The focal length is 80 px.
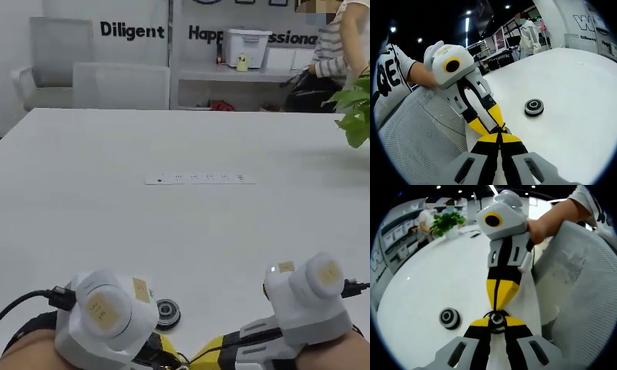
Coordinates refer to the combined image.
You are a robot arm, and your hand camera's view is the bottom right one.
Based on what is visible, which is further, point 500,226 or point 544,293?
point 544,293

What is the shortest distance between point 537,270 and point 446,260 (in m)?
0.364

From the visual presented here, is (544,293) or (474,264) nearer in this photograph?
(544,293)

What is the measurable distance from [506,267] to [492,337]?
118 millimetres

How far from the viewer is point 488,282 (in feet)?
0.435

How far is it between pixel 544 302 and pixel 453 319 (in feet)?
0.664

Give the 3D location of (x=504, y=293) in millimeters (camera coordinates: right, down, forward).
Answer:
(13, 18, 108)

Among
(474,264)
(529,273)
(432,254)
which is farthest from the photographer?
(432,254)

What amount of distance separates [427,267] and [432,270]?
0.271ft

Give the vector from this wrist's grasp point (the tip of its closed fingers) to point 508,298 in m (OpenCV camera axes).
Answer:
(0.015, -0.032, -0.003)

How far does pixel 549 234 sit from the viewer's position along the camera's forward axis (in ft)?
0.490

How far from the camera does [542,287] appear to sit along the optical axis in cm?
19.9

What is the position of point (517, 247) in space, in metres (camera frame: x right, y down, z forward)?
(0.034, -0.049, 0.116)

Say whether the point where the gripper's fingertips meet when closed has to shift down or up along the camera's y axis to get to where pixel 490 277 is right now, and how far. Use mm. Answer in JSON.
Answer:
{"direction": "up", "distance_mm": 62}

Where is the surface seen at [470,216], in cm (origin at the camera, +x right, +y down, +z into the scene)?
(-132.4, -334.9, 323.6)

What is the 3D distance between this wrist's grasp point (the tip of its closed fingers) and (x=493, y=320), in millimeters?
10

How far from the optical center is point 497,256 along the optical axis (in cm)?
13.5

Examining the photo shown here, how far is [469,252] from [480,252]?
0.056 m

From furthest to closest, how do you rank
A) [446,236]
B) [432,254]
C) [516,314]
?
[446,236] > [432,254] > [516,314]

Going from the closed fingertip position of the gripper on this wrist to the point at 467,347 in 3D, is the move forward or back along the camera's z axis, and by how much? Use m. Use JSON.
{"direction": "back", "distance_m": 0.071}

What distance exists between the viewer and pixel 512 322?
0.287 feet

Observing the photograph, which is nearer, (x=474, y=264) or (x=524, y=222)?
(x=524, y=222)

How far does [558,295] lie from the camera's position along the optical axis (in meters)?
0.141

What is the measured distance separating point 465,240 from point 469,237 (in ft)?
0.262

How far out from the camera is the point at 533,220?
0.432 ft

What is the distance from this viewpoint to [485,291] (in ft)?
0.611

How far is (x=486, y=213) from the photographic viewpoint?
0.088 meters
